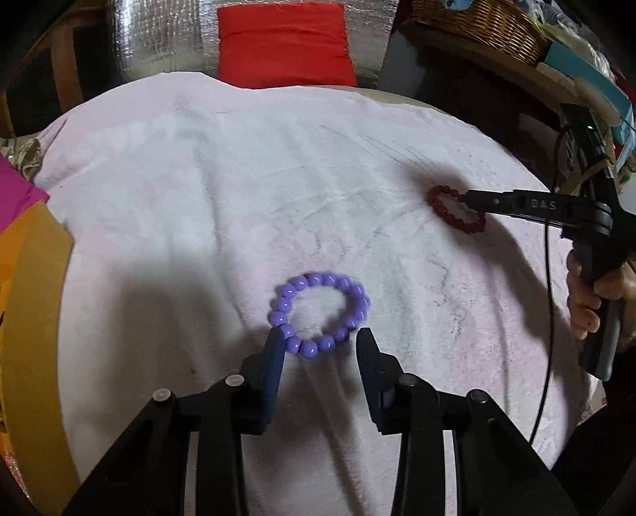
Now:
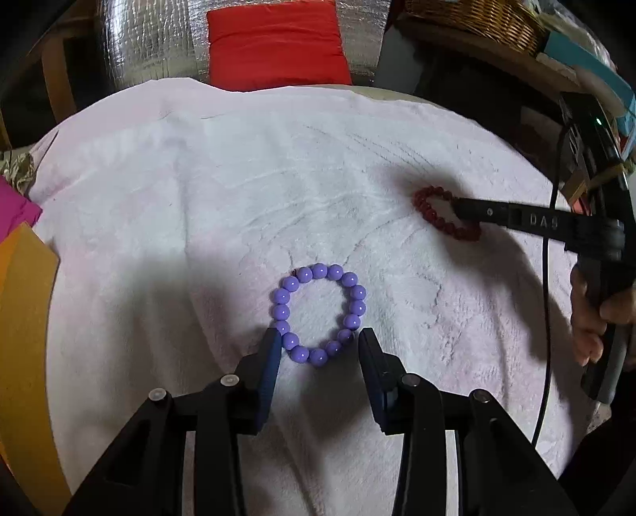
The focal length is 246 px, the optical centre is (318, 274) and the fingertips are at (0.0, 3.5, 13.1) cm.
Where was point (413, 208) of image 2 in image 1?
[424, 203]
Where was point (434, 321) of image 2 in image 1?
[442, 300]
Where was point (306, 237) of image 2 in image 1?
[331, 223]
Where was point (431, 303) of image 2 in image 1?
[440, 285]
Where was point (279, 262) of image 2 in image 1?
[307, 244]
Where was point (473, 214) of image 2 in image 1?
[480, 203]
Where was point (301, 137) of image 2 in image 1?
[317, 135]
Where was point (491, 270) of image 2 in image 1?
[492, 259]
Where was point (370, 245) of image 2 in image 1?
[387, 232]
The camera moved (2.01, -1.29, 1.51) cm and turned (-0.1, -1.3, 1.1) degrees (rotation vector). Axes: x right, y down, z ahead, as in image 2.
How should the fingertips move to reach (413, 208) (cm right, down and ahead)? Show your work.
Same point in image 1: (424, 203)
Lens distortion: too large to triangulate
Depth by eye: about 19.0 cm
Right of the camera: about 8.0 cm
Down from the camera: about -5.5 cm
Offset = (right, down, depth) - fingertips = (8.0, -5.5, 19.0) - (0.0, 3.5, 13.1) = (8.0, -9.0, 5.9) cm
Between the fingers? no
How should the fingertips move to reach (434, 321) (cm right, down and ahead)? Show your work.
Same point in image 1: (442, 300)
Lens distortion: small
With the camera's turn undone = (442, 300) rotated by (0.1, 1.3, -1.1) degrees = (450, 297)
Parallax in y = 297 - 321 = -24 px
Pixels from centre = 297 - 274 = 23 px
Depth = (focal length * move down - pixels from centre * move ahead) / parallax = (246 * (-1.29) - 23 * 1.51) / (-24) = (-317.34 - 34.73) / (-24) = -352.07 / (-24) = 14.7 cm
Right of the camera: about 7.6 cm
Down from the camera: about 3.1 cm
Offset = (right, down, depth) - fingertips = (7.6, 3.1, 14.7) - (0.0, 3.5, 13.1) = (7.6, -0.4, 1.6) cm
Between the fingers? no
